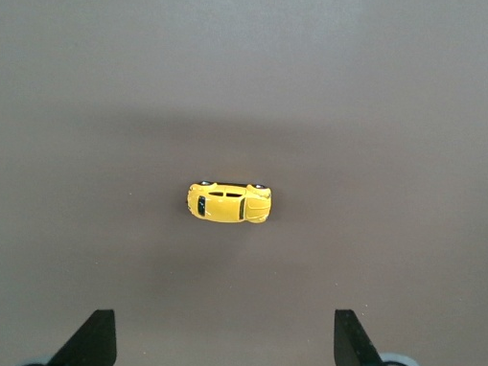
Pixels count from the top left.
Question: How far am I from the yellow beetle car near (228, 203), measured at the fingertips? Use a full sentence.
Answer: Distance from the claw tips to the yellow beetle car near (228, 203) is estimated at 28.4 centimeters.

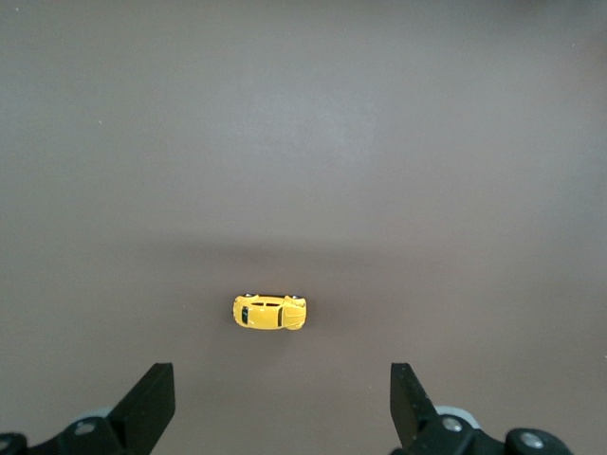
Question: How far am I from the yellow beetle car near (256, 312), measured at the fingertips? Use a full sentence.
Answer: Distance from the claw tips to the yellow beetle car near (256, 312) is estimated at 35.5 centimeters.

